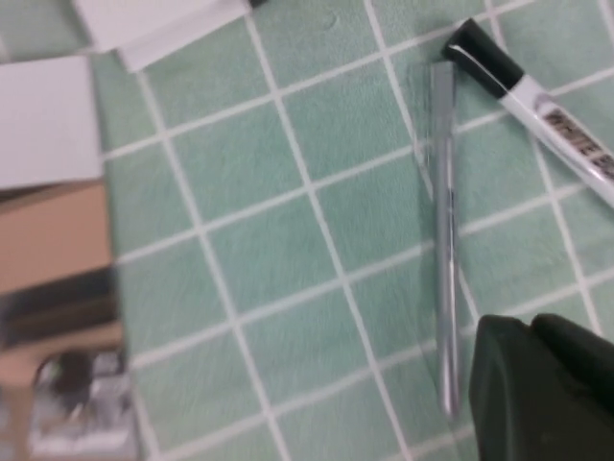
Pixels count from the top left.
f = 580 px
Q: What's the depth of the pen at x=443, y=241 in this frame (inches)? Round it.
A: The depth is 9 inches.
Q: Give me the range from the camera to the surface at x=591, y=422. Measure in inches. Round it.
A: Approximately 3 inches.
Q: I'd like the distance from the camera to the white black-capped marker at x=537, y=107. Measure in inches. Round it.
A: 9 inches, roughly.
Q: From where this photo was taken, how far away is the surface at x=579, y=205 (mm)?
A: The camera is 238 millimeters from the surface at x=579, y=205.
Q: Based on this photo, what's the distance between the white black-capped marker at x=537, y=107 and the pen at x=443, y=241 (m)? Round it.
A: That's roughly 0.06 meters.
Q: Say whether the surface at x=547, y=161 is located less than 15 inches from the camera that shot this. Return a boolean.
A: True
